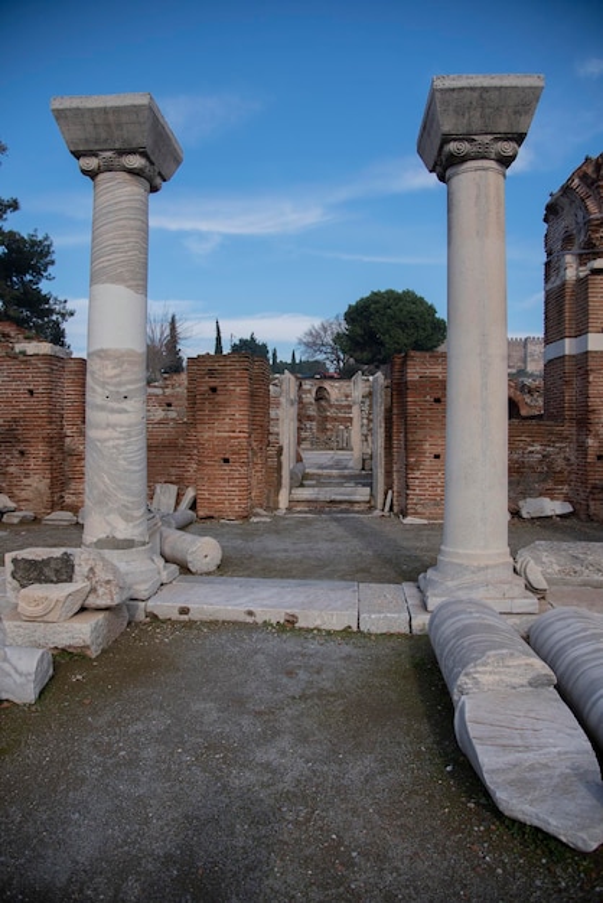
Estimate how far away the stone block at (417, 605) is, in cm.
439.1
